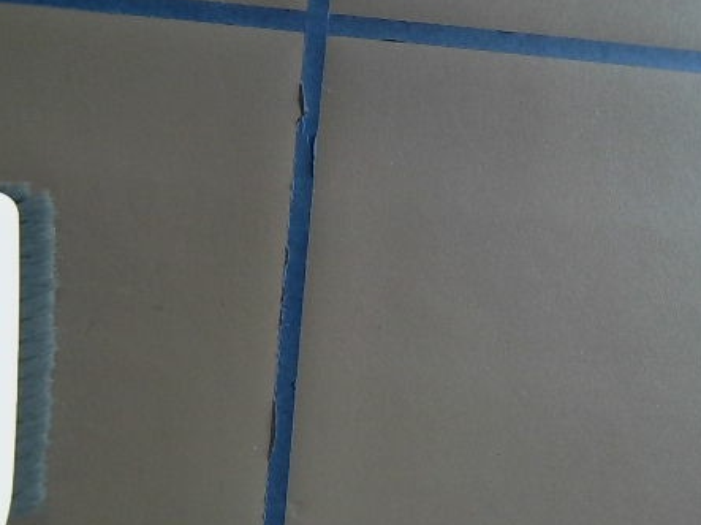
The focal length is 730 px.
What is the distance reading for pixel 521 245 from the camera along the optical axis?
1.136ft

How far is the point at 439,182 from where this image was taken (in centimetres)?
34.5

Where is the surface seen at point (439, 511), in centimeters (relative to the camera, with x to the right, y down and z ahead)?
(4.2, 11.8, 34.2)

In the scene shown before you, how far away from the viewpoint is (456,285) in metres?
0.344

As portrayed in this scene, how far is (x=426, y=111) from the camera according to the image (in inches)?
13.58

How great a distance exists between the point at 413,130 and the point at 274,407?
5.69 inches

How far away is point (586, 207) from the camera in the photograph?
34.8 cm

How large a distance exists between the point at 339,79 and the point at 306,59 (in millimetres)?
18

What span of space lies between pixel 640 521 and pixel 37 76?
0.350 m

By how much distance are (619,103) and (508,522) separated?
0.673 feet

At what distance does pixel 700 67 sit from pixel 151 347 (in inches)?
11.40

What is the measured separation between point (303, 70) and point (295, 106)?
17 millimetres

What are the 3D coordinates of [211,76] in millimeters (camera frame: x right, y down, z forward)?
(-64, -85, 339)

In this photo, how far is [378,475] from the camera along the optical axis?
340 mm

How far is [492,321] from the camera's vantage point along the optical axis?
1.132ft

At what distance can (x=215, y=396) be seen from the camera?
0.337 m

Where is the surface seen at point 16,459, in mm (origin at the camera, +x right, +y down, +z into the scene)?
(-154, 91, 330)

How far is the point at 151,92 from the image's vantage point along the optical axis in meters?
0.338
